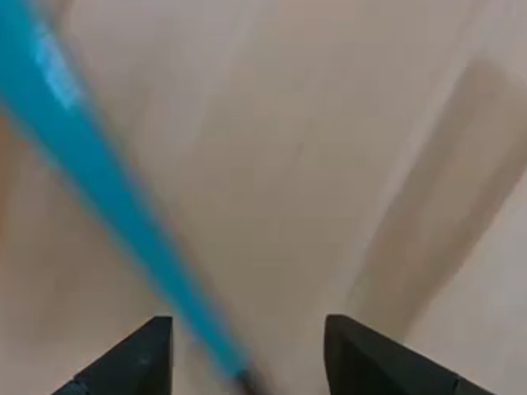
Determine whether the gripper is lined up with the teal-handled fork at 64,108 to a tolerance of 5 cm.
nope
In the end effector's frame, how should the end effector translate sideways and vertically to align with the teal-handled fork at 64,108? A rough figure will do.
It's 4 cm left and 5 cm up.
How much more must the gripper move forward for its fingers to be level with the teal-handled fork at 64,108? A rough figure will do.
Around 1 cm forward.
